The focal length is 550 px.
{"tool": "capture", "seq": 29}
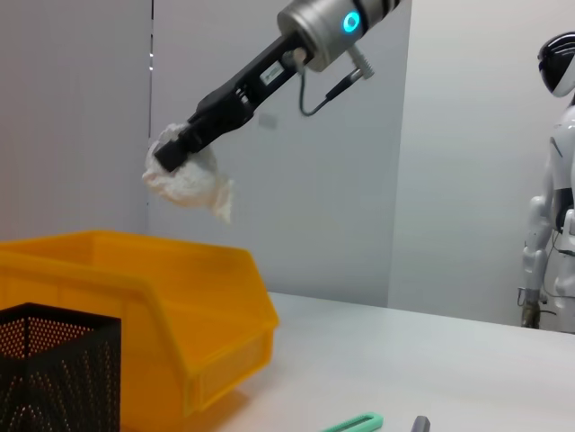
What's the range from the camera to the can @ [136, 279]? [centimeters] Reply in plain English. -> It's roughly 37.0 centimetres from the lens.
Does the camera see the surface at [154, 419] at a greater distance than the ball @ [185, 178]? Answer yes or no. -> No.
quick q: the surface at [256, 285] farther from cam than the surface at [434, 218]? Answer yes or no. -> No.
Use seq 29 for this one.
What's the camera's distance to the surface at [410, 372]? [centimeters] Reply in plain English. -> 53.7 centimetres.
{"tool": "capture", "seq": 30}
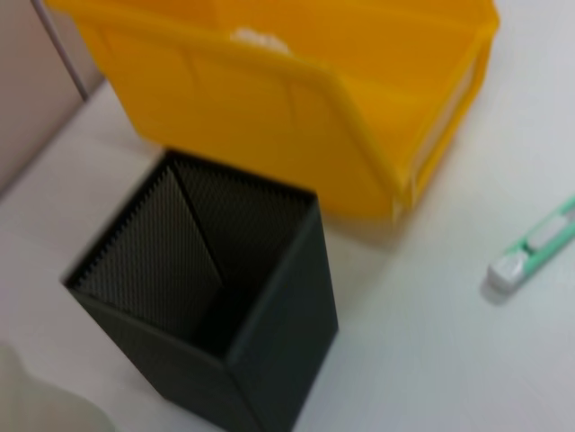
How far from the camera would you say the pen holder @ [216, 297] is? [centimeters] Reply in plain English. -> 30.1 centimetres or so.
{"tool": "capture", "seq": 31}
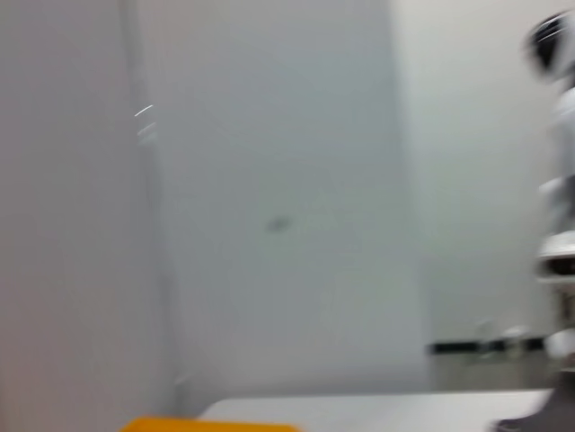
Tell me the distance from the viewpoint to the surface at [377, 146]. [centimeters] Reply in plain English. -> Maybe 78.8 centimetres.
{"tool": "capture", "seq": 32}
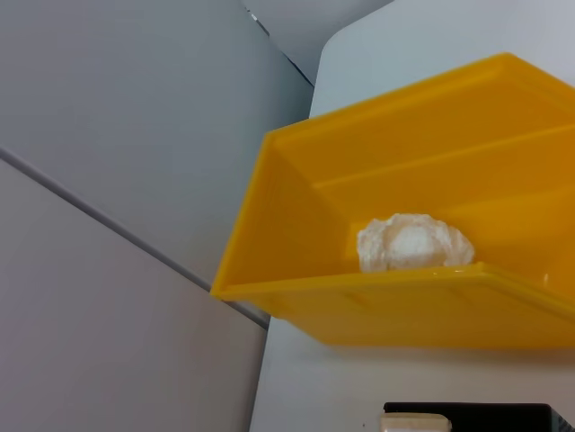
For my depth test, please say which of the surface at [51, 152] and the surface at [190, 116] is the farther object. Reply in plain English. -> It's the surface at [190, 116].
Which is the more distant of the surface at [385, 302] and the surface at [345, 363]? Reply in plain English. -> I think the surface at [345, 363].
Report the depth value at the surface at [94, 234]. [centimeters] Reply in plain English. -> Estimated at 37.3 centimetres.
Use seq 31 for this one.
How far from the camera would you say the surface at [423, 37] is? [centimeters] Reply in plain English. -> It's about 225.0 centimetres away.
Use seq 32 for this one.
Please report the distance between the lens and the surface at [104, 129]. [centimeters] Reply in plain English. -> It's roughly 41.3 centimetres from the lens.
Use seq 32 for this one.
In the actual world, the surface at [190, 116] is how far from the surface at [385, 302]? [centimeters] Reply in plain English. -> Best guess: 28.5 centimetres.
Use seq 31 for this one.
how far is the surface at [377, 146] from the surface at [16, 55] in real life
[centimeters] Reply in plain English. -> roughly 47.0 centimetres
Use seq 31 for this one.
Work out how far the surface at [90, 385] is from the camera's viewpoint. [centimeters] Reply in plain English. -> It's roughly 61.2 centimetres from the lens.
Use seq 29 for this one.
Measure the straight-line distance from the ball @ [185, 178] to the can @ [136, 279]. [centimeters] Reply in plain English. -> Roughly 12.6 centimetres.
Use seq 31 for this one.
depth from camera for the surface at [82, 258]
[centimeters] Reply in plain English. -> Roughly 61.6 centimetres from the viewpoint.
